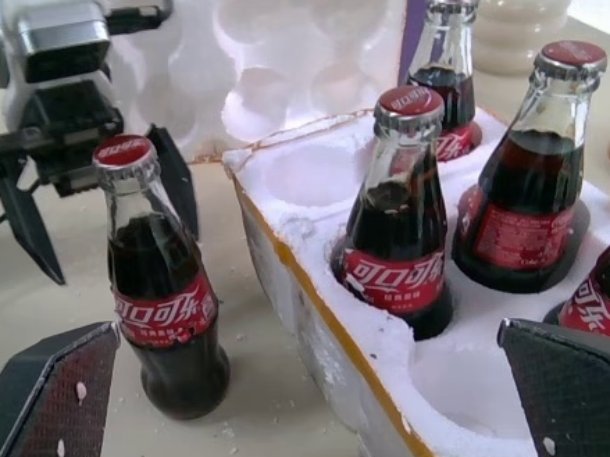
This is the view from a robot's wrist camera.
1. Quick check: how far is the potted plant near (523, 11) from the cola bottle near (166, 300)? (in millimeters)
526 millimeters
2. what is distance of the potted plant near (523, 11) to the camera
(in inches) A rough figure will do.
22 inches
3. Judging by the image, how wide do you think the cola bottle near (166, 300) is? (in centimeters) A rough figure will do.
5 centimeters
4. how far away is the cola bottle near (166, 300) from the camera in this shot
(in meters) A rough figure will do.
0.27 meters
